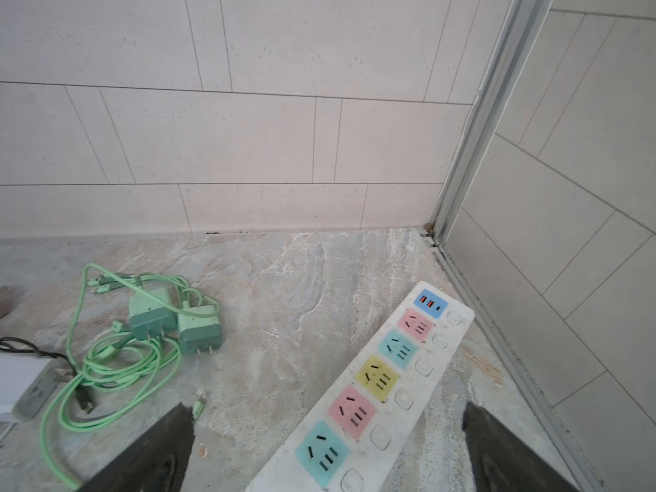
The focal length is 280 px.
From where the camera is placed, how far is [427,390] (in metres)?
0.270

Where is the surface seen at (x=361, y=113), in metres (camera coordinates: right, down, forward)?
(0.050, -0.183, 0.426)

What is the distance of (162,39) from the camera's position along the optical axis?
34.2 centimetres

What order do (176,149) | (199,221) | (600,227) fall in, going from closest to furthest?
(600,227) → (176,149) → (199,221)

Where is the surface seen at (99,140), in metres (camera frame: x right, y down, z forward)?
(-0.316, -0.137, 0.390)

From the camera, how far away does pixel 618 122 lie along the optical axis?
28.4cm

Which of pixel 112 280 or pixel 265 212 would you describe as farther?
pixel 265 212

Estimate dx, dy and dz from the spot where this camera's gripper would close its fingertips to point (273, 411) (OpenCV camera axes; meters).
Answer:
(-0.053, 0.101, 0.181)

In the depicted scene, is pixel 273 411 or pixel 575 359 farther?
pixel 575 359

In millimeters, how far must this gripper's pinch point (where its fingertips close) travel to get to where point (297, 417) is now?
210

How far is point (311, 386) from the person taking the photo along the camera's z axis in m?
0.293

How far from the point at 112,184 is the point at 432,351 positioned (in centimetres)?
50.2

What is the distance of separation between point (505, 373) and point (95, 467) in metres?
0.424

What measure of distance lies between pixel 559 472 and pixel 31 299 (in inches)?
24.49

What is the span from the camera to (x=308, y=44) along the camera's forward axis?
14.51 inches

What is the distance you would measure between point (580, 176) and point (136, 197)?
59.9 cm

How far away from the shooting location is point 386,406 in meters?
0.256

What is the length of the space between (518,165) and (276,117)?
1.137 feet

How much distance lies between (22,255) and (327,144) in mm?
474

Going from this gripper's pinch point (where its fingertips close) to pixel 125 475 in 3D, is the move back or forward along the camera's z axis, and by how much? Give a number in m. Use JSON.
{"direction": "back", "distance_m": 0.029}

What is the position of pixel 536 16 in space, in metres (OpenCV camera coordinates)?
(0.259, -0.265, 0.365)

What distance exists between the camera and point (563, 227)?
0.330m

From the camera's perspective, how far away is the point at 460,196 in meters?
0.499

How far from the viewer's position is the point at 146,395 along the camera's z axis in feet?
0.845

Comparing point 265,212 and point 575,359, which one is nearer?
point 575,359

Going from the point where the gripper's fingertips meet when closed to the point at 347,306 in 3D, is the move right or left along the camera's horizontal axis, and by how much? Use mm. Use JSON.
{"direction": "right", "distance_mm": 29}

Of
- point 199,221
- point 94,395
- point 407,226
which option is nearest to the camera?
point 94,395
